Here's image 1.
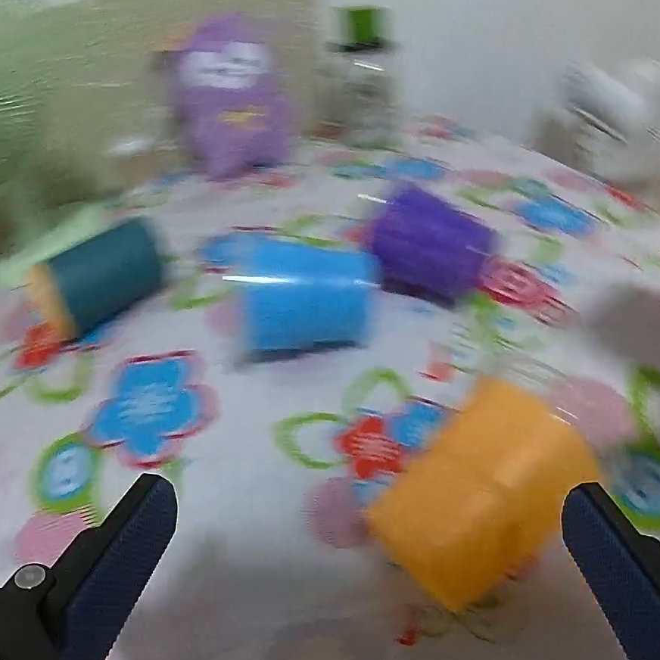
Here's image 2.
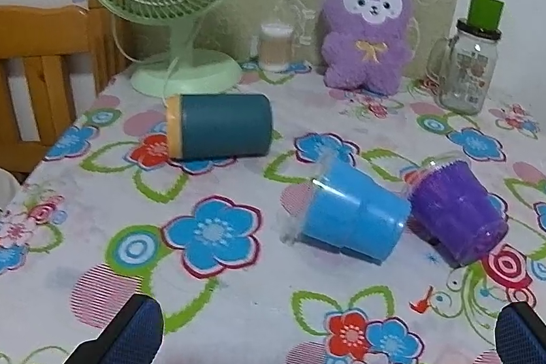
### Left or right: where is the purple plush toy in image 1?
left

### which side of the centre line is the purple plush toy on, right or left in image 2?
right

